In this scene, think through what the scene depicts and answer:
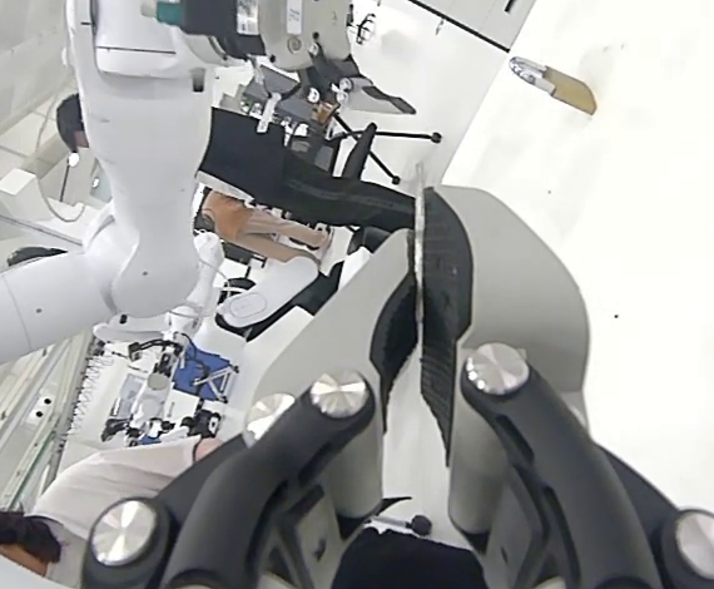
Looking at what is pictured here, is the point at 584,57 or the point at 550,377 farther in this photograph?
the point at 584,57

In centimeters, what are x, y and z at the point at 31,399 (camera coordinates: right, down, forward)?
(-269.8, 86.6, 511.0)

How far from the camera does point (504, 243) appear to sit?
10.4cm

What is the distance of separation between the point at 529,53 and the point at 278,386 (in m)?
0.56

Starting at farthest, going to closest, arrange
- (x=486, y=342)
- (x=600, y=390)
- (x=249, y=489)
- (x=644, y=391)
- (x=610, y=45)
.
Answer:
1. (x=610, y=45)
2. (x=600, y=390)
3. (x=644, y=391)
4. (x=486, y=342)
5. (x=249, y=489)

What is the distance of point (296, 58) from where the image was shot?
1.341 ft

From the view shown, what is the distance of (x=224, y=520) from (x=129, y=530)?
13 mm

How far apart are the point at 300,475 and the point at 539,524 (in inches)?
1.22

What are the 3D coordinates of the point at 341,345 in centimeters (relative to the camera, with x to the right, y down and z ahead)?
(-0.2, 0.8, 9.9)

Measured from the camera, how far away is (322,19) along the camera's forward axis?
1.310 ft

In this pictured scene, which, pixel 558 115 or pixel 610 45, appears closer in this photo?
pixel 610 45

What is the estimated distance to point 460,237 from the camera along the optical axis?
4.23 inches

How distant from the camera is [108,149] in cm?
50.9

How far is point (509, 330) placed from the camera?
0.320ft

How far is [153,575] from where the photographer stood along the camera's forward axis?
71 millimetres

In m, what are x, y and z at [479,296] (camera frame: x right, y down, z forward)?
(0.021, 0.000, 0.100)

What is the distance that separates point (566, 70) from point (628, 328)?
26.0cm

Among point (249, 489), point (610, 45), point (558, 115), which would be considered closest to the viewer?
point (249, 489)

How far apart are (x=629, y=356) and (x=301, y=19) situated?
298mm

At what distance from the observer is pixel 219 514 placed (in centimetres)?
7.3

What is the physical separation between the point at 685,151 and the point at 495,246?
0.25 meters

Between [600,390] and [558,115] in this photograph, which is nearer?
[600,390]

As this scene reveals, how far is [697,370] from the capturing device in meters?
0.25
